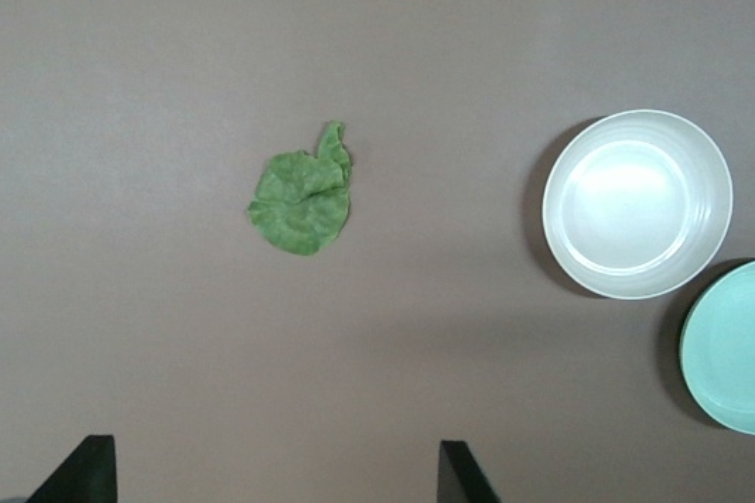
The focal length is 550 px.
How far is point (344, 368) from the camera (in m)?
0.62
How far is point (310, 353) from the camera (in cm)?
61.4
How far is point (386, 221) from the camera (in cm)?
59.6
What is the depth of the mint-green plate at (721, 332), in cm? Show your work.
Physical span ~ 16.0 cm
Opposite edges: (720, 279), (720, 421)
Apparent span = 421 - 279 = 142 px
Depth = focal length * physical span / apparent span = 550 * 16.0 / 142 = 62.0 cm
